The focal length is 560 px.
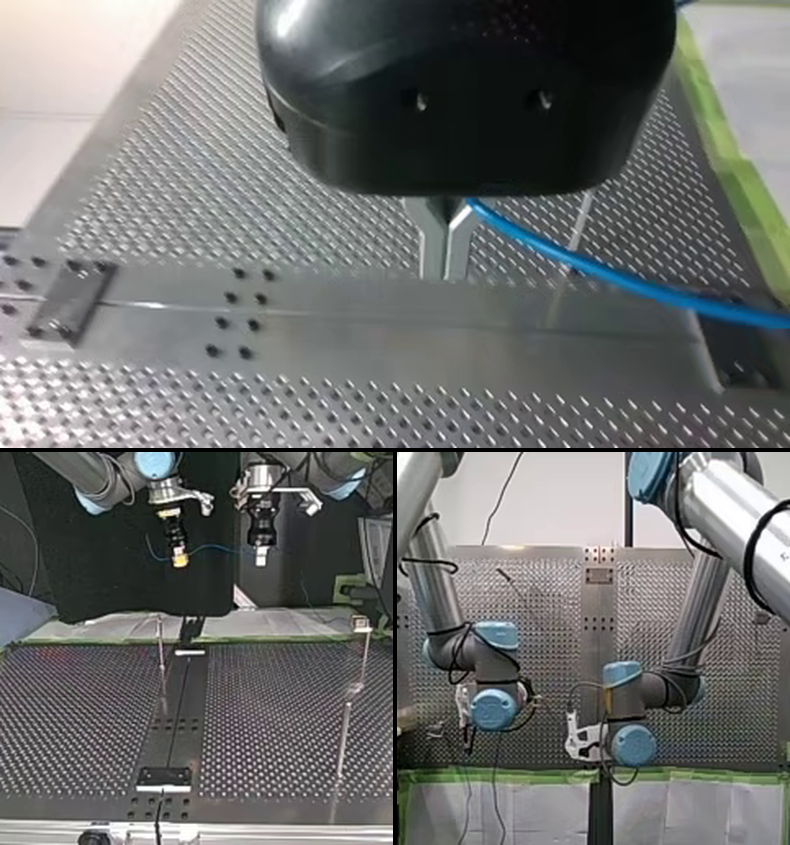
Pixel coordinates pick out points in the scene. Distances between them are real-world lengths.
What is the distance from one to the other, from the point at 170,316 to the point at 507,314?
323 mm

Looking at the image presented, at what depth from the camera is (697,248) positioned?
1.961 feet

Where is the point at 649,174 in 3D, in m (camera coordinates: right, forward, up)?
(0.296, 0.678, 0.080)

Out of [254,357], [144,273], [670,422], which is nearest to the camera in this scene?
[670,422]

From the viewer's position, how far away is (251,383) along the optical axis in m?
0.495

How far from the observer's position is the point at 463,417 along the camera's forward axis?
1.562 feet

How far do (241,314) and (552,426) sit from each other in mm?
300

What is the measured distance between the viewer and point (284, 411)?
479mm

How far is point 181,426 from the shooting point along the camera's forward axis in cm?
47.0

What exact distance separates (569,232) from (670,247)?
104mm

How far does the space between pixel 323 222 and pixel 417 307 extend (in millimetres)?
154

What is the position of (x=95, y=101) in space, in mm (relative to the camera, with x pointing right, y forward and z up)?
(-1026, 1910, 469)

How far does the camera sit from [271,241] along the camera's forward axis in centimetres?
60.9

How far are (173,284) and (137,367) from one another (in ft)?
0.305

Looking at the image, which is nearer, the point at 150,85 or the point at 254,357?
the point at 254,357

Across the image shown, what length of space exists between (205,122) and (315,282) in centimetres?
32.3

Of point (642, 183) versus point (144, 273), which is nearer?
point (144, 273)

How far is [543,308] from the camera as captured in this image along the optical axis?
0.547m

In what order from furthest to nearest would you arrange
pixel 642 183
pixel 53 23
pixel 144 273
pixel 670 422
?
pixel 53 23, pixel 642 183, pixel 144 273, pixel 670 422

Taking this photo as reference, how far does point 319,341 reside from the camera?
0.524 meters

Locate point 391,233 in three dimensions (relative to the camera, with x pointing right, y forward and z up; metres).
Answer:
(-0.010, 0.617, 0.008)

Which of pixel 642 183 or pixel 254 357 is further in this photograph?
pixel 642 183

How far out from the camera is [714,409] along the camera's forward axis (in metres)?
0.476
